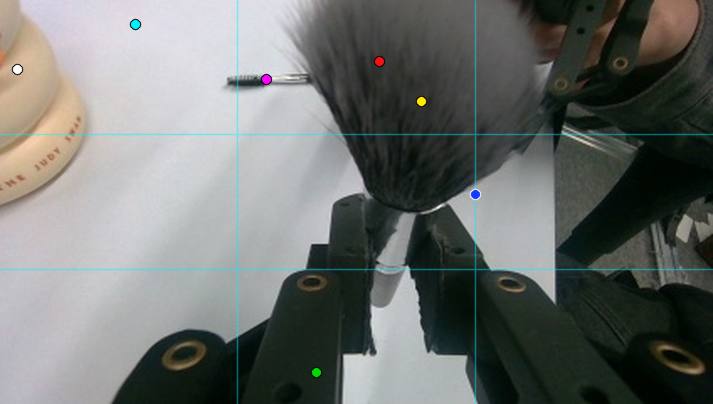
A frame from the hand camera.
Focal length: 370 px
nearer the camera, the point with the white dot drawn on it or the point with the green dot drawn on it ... point with the green dot drawn on it
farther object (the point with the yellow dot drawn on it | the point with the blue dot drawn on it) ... point with the blue dot drawn on it
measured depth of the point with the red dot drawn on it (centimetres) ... 6
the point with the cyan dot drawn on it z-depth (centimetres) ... 26
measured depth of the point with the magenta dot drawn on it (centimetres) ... 27
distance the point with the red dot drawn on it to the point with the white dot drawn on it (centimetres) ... 18
